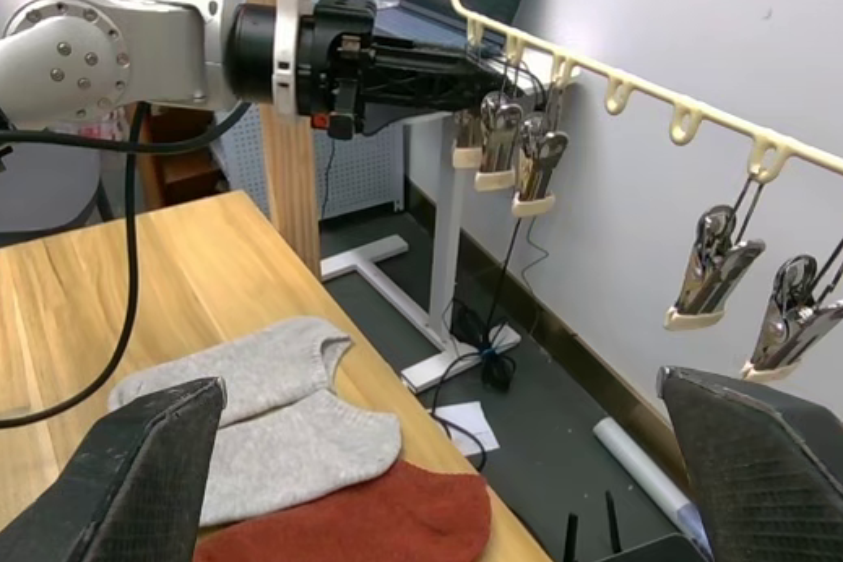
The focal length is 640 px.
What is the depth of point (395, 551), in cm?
36.3
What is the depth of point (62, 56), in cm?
27.5
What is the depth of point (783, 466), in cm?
7.3
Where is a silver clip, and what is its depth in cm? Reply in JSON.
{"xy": [799, 319], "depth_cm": 21.2}
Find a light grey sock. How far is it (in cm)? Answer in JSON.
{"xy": [283, 458], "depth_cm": 41.0}
